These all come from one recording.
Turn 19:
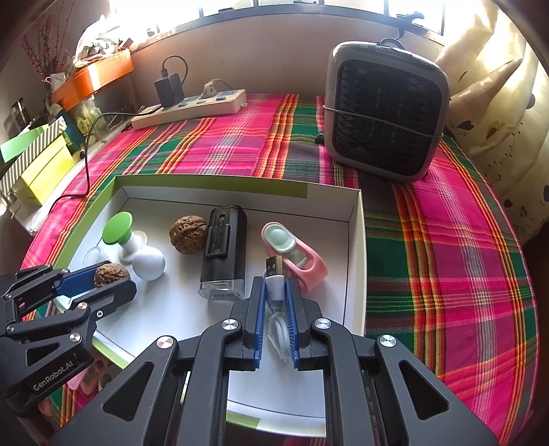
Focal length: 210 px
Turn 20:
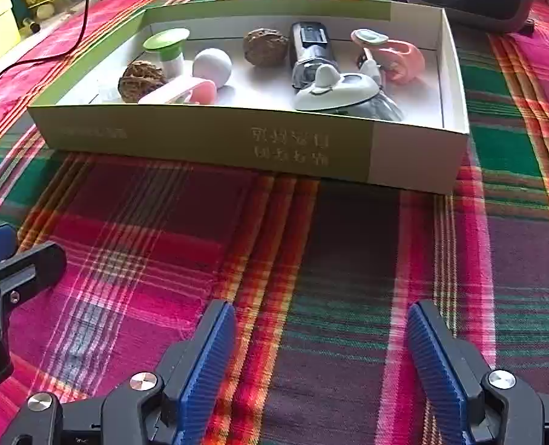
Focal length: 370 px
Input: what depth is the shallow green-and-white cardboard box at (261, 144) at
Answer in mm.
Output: 159
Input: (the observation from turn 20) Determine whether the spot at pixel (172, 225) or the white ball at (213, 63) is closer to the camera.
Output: spot at pixel (172, 225)
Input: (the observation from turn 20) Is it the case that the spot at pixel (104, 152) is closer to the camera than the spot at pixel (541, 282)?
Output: No
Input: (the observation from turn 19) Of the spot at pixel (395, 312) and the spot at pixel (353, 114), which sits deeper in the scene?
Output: spot at pixel (353, 114)
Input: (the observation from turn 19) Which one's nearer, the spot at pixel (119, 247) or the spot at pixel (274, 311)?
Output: spot at pixel (274, 311)
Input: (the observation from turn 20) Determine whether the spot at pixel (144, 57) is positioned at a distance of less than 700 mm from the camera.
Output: Yes
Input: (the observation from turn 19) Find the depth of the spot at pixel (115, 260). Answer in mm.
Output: 154
